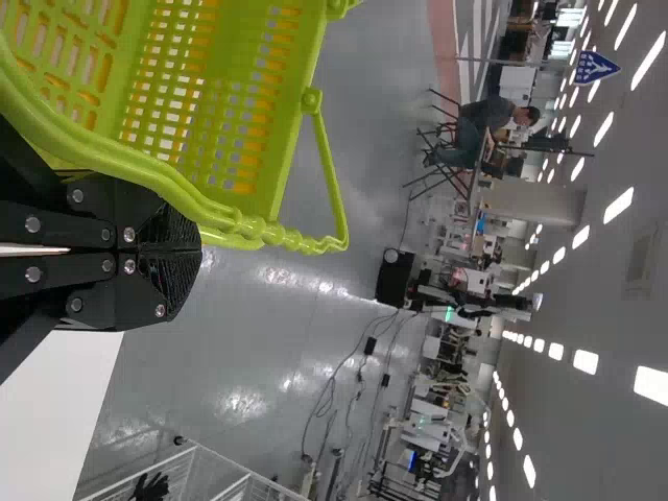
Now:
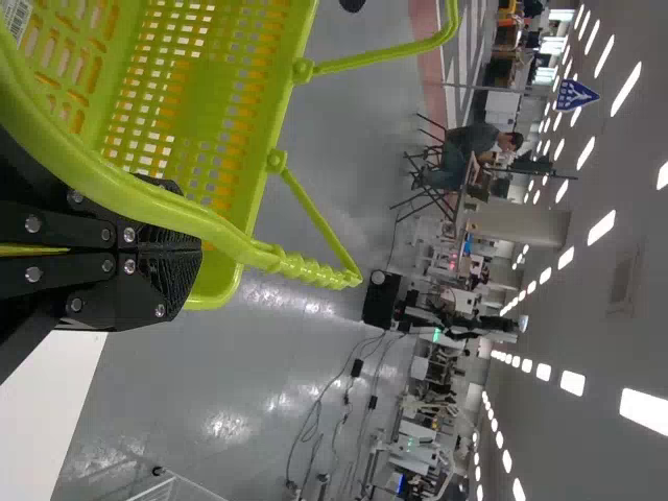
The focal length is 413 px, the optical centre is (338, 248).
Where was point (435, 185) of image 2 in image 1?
[449, 162]
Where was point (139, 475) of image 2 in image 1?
[161, 444]
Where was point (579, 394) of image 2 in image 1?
[592, 372]
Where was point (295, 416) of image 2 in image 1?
[310, 392]
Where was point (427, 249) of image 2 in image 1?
[439, 229]
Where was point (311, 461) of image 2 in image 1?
[326, 436]
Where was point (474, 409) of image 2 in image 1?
[485, 388]
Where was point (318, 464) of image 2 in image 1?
[333, 439]
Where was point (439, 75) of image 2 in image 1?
[453, 49]
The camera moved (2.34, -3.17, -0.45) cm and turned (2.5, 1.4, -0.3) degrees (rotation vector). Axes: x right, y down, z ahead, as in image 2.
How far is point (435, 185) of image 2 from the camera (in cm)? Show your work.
In image 1: (449, 162)
Lens distortion: small
With the camera's turn undone = (449, 162) rotated by (-2.5, -1.4, 0.3) degrees = (438, 182)
Parallax in x = 438 − 435 = 3 px, too small to triangulate
Depth by eye ≈ 466.4 cm
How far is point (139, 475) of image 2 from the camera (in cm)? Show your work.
In image 1: (161, 444)
Lens distortion: small
With the camera's turn undone = (161, 444) rotated by (-2.5, -1.4, 0.3) degrees = (144, 468)
Parallax in y = 468 − 475 = -7 px, too small to triangulate
Depth by eye ≈ 165.0 cm
